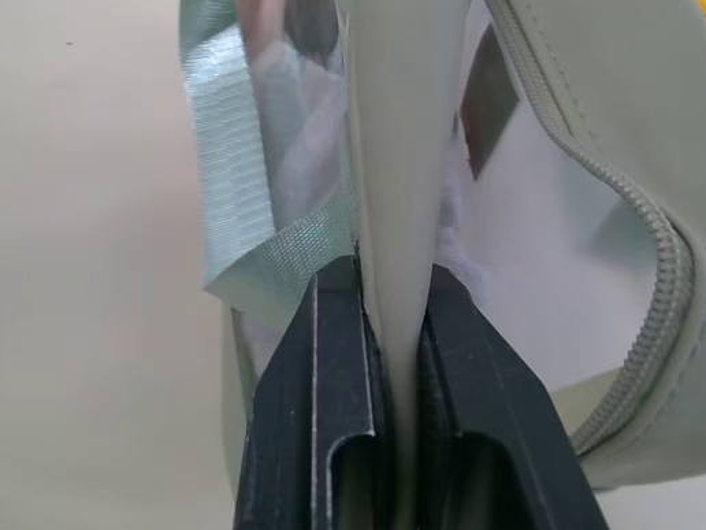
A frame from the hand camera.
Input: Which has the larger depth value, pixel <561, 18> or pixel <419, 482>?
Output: pixel <561, 18>
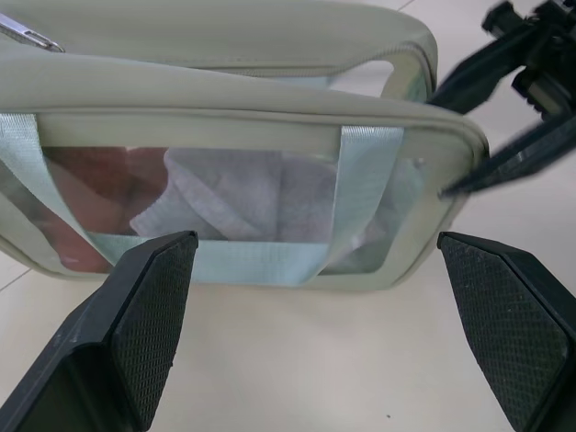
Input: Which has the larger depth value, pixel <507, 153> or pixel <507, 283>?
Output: pixel <507, 153>
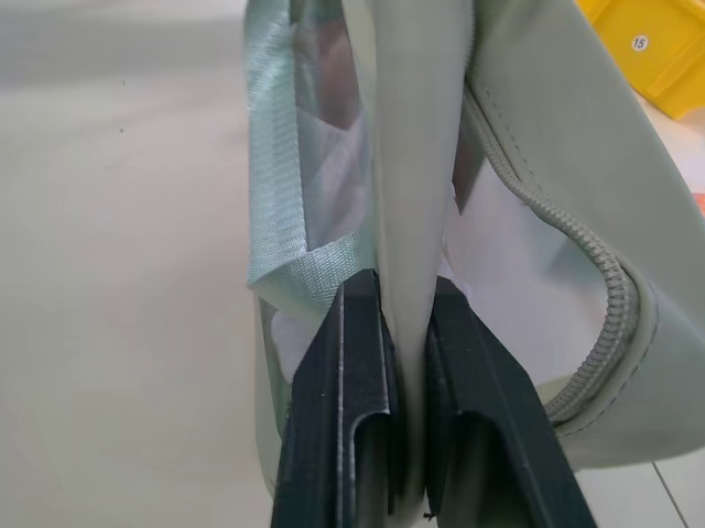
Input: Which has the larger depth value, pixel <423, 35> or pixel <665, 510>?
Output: pixel <665, 510>
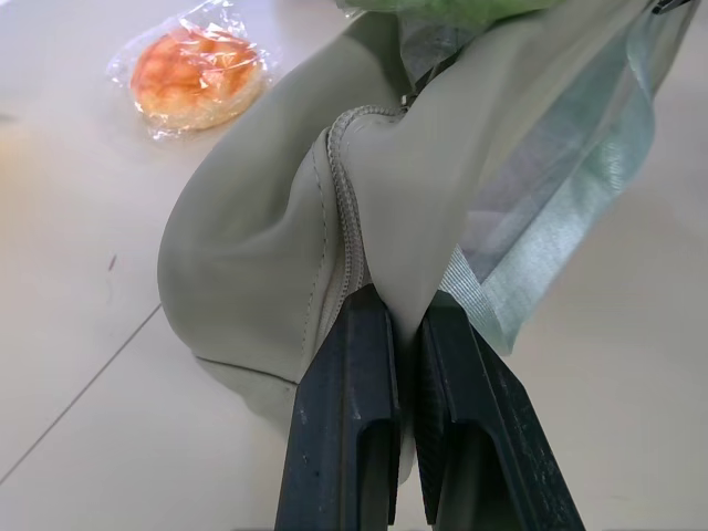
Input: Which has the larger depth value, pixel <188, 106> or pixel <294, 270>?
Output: pixel <188, 106>
